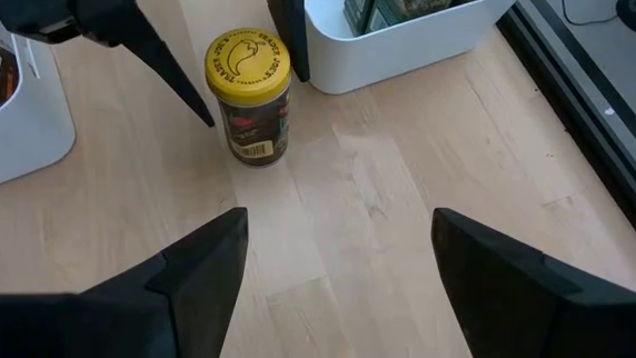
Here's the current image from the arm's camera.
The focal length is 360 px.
Operator: Should a person facing the camera turn right to look at the white bin at (x=27, y=140)?
Robot: yes
Operator: Which way, left or right, would I slide the gripper in a photo edit to move it away from the yellow-lidded jar?
Robot: right
Operator: Going to the yellow-lidded jar and then back again, does the gripper move rightward first, in the camera's view?
Robot: no
Operator: Starting from the centre of the picture, which direction leads away from the white bin at (x=27, y=140), right or left?
Robot: right
